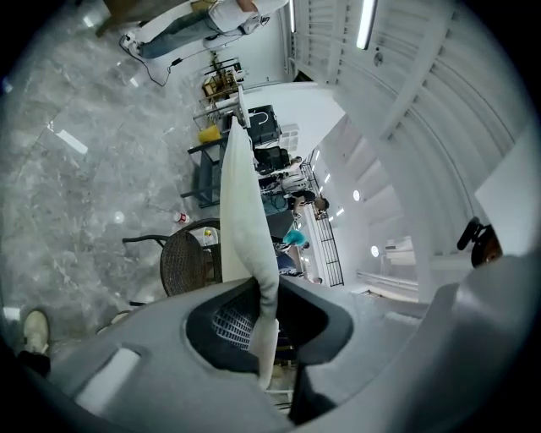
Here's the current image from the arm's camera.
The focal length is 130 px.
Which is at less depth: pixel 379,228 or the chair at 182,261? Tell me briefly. The chair at 182,261 sits closer.
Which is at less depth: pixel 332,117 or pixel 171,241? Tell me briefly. Pixel 171,241 sits closer.
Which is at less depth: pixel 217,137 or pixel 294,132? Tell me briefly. Pixel 217,137 sits closer.
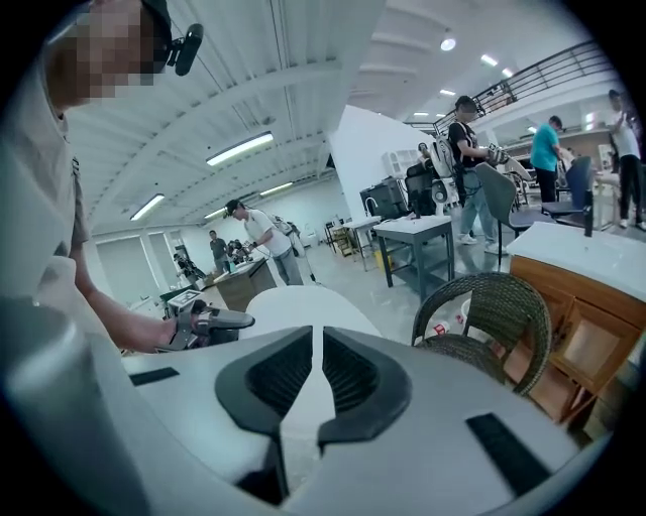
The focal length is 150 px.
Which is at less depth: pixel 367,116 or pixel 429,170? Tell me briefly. Pixel 429,170 sits closer.
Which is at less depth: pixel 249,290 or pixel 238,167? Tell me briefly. Pixel 249,290 sits closer.
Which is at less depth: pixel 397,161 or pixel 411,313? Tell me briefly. Pixel 411,313 sits closer.
